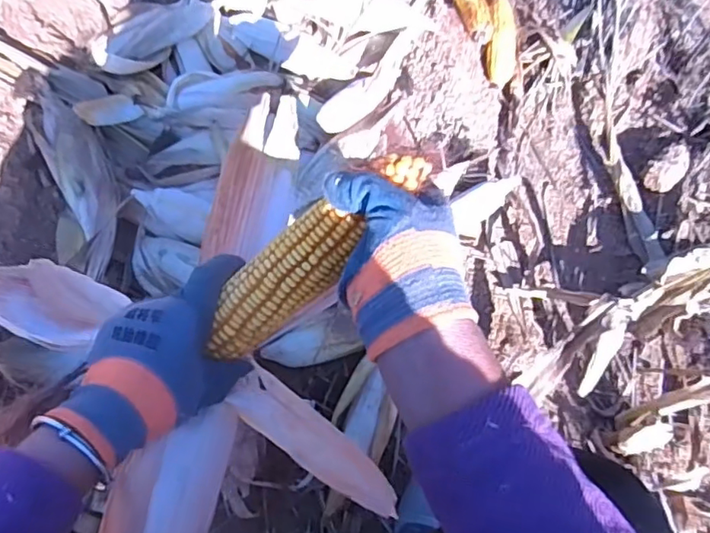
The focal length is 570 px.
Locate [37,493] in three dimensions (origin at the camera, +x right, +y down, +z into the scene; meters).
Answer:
(-0.170, 0.121, 0.301)

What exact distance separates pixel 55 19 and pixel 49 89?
188 millimetres

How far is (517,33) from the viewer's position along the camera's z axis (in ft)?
3.208

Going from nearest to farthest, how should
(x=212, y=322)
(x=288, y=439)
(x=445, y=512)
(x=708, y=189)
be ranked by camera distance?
(x=445, y=512) < (x=212, y=322) < (x=288, y=439) < (x=708, y=189)

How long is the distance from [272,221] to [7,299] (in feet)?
0.772

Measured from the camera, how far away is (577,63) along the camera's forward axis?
965 mm

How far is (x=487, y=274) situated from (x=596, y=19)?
47.4cm

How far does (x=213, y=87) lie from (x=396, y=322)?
0.654 meters

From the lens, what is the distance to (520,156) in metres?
0.943

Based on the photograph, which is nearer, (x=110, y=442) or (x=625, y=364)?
(x=110, y=442)

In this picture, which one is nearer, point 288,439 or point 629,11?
point 288,439

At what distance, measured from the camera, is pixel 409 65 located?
96.5 centimetres

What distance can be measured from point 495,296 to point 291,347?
304mm

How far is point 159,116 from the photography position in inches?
31.87

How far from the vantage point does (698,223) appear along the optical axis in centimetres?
87.2

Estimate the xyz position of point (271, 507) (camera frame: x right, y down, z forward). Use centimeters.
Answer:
(-10.8, 30.8, 73.6)

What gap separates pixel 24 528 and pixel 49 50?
0.817 metres

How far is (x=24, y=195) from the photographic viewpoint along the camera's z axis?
0.786 meters

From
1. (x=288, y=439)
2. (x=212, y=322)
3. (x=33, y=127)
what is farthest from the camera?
(x=33, y=127)

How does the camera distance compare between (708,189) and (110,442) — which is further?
(708,189)

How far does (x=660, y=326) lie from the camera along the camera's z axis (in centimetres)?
78.9

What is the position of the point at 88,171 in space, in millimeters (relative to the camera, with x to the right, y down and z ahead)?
(-357, -127, 744)

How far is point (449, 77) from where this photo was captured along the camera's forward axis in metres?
0.936
